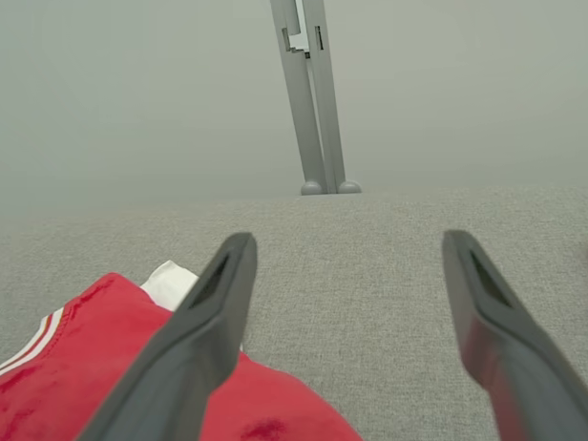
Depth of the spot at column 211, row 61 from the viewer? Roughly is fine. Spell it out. seventy-seven centimetres
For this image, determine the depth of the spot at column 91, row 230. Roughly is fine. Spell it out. fifty-three centimetres
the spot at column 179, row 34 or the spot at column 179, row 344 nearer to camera the spot at column 179, row 344
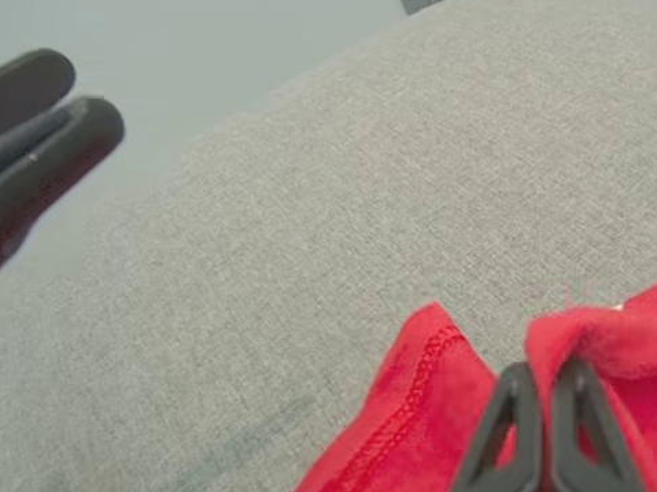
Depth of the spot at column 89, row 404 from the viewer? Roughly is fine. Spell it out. thirty-one centimetres
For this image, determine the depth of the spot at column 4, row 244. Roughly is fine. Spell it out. fourteen centimetres
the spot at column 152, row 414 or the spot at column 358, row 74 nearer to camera the spot at column 152, row 414
